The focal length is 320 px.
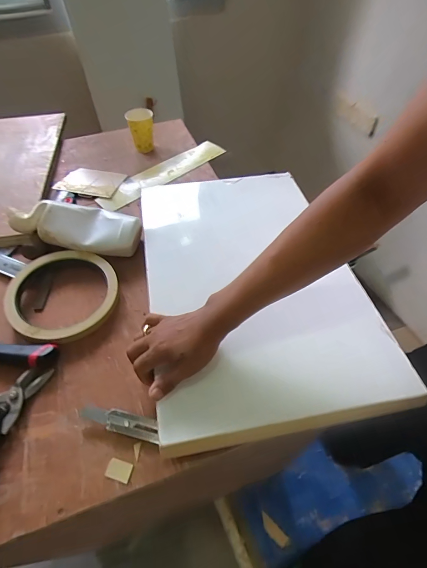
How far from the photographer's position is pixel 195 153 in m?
0.881

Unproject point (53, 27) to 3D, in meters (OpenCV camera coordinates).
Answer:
(-0.622, -1.002, 1.249)

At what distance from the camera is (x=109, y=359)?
19.97 inches

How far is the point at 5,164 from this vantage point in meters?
0.815

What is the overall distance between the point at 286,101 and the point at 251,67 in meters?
0.204

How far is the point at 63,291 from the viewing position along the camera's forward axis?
1.897 feet

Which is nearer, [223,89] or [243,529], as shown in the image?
[243,529]

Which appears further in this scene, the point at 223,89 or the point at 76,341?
the point at 223,89

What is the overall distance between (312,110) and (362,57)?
0.300 meters

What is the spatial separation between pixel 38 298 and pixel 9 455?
253mm

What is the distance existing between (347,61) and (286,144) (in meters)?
0.392

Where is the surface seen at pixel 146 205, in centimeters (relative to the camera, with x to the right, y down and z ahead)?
(-15.6, -18.4, 75.0)

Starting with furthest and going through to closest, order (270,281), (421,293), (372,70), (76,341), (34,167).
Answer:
(421,293)
(372,70)
(34,167)
(76,341)
(270,281)

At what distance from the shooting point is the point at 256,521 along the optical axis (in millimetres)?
999

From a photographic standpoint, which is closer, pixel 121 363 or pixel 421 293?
pixel 121 363

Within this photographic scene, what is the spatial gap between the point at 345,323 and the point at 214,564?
92.2 centimetres

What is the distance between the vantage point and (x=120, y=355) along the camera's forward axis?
1.676ft

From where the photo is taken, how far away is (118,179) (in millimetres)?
801

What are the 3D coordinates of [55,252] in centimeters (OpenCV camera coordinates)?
(-29.8, -5.9, 60.3)

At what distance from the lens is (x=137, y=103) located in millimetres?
1847

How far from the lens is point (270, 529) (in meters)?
0.973

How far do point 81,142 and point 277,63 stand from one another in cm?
80.1

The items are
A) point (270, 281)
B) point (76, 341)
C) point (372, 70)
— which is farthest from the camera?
point (372, 70)
